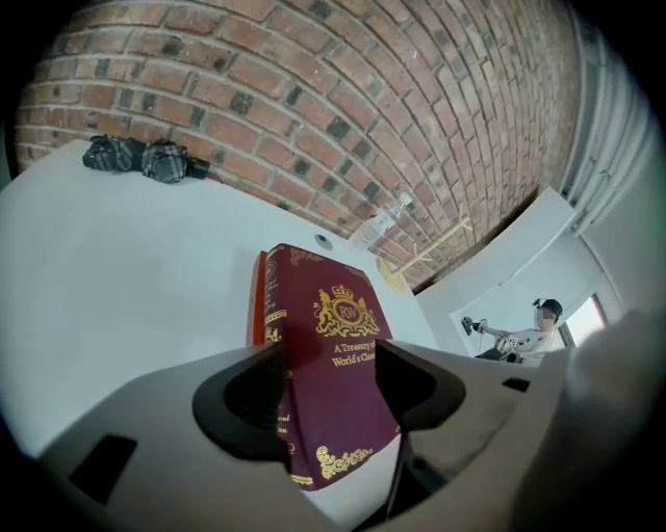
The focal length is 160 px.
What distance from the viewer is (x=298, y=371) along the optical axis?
0.102 meters

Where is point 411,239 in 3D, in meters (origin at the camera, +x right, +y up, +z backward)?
(0.354, 0.124, -0.639)

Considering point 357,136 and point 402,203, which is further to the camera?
point 402,203

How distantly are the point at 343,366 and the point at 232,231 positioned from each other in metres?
0.260

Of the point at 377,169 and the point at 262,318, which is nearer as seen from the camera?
the point at 262,318

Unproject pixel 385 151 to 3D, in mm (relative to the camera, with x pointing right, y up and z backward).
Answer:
(135, 289, -324)

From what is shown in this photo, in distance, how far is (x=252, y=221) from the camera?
0.283 m

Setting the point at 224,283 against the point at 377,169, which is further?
the point at 377,169

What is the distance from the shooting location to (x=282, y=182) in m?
0.336

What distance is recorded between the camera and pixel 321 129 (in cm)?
26.1

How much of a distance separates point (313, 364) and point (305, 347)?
0.58 inches

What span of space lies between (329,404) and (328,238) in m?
0.389

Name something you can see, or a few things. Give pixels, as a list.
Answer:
- brick wall [364,84]
- red book [253,302]

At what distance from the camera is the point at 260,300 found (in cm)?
16.2

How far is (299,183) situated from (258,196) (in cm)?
10.5

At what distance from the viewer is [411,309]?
20.75 inches

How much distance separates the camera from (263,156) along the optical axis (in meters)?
0.277

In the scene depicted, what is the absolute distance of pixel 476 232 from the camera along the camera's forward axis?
0.734 meters
